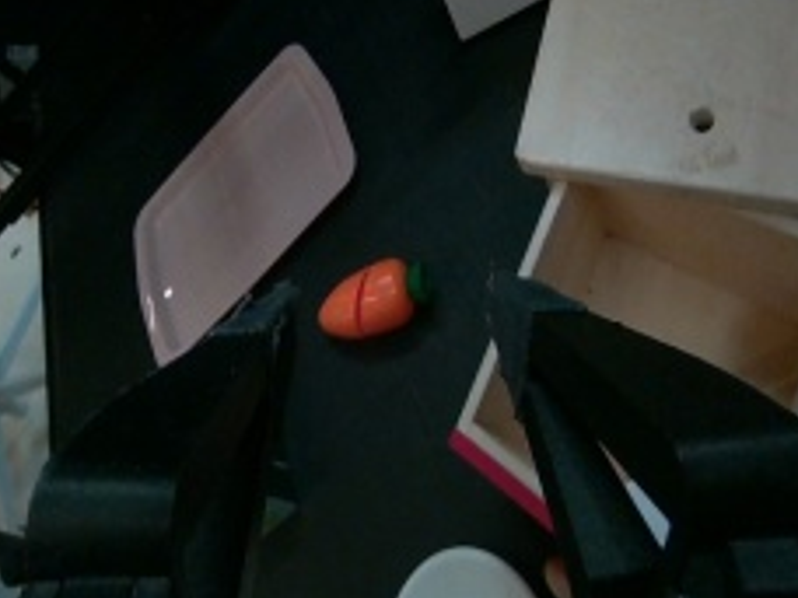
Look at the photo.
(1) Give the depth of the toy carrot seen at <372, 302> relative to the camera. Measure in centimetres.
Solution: Maybe 35.5 cm.
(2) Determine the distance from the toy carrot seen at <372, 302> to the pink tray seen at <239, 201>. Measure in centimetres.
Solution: Somewhere around 18.6 cm.
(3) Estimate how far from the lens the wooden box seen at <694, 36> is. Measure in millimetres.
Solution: It's about 228 mm away.
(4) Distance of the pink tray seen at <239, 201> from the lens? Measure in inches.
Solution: Roughly 19.3 in.
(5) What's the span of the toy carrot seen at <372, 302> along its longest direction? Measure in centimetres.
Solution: It's 7.5 cm long.
